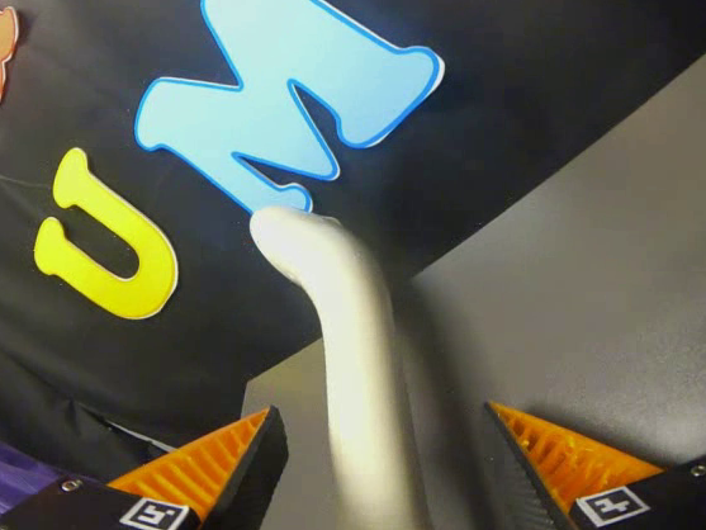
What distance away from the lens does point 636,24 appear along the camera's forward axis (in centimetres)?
32.5

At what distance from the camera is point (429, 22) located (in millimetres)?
371

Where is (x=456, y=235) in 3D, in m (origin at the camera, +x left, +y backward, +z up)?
(-0.133, -0.520, 0.043)

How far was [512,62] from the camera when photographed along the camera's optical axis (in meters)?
0.386

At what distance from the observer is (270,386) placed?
39.2 centimetres

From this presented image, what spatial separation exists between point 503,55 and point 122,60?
1.582 feet

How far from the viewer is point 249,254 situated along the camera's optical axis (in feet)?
1.907

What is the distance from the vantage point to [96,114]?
1.560 feet

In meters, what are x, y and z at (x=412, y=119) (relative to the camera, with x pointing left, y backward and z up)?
(-0.067, -0.441, 0.188)

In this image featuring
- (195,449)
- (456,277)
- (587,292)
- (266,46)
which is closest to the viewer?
(195,449)

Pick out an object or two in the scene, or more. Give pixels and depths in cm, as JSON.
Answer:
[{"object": "steamer handle", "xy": [364, 398], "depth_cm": 16.0}]

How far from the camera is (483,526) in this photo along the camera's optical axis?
0.150 m

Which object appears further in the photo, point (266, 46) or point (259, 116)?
point (259, 116)

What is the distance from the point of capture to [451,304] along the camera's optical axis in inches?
10.28

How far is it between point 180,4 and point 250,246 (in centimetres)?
38.8

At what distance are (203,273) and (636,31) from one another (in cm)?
71.6

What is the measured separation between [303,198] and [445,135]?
19.8 centimetres
